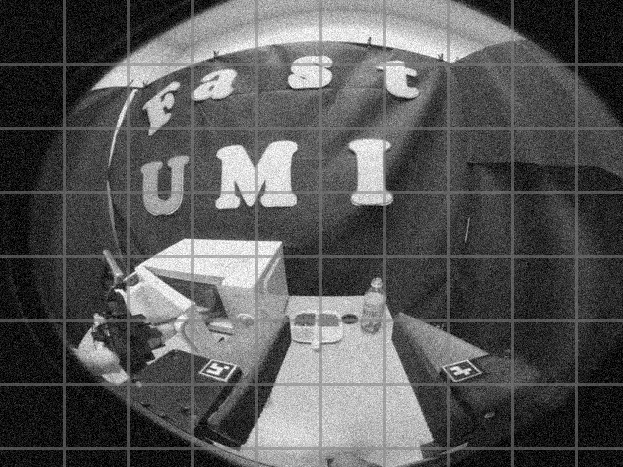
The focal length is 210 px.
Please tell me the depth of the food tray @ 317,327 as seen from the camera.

around 575 millimeters

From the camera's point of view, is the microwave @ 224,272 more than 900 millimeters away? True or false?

false

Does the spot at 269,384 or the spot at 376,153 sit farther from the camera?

the spot at 376,153

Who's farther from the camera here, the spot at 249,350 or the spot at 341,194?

the spot at 341,194

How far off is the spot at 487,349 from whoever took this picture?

around 498 millimeters

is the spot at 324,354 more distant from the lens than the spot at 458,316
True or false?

false

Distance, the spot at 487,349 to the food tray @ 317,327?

around 746 millimeters

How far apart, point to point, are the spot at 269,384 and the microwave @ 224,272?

around 436 millimeters

